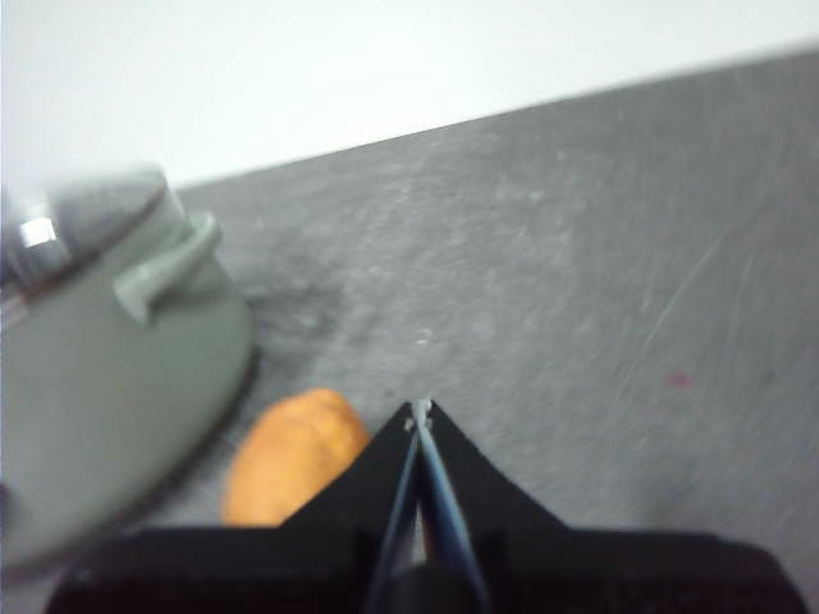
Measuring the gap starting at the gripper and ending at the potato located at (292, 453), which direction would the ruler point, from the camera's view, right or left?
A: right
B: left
B
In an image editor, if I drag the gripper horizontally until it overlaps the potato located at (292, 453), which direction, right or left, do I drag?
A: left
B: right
A
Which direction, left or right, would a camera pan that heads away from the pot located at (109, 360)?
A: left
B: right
B
